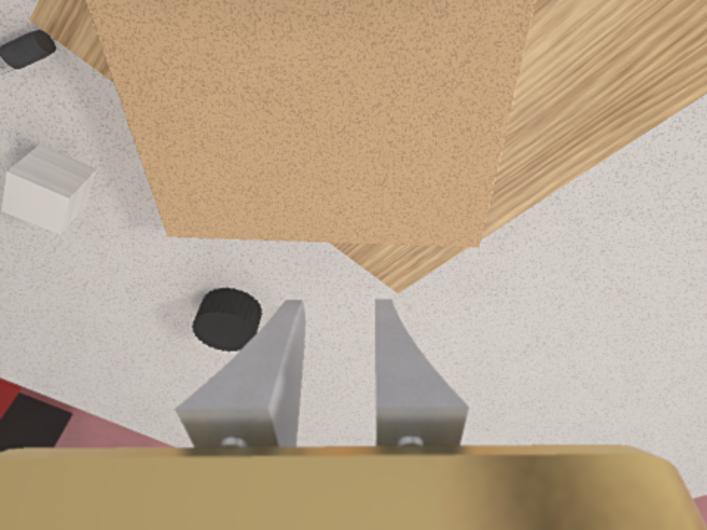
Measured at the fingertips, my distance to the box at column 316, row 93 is 16.7cm.
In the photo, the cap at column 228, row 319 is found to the left of the gripper.
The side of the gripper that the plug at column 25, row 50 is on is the left.
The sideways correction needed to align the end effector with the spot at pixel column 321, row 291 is 3.8cm to the left.
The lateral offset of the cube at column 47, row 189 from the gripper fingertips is 20.2cm to the left.
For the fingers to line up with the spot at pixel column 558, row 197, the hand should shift 14.7cm to the right.
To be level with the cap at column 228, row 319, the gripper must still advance 17.1cm.
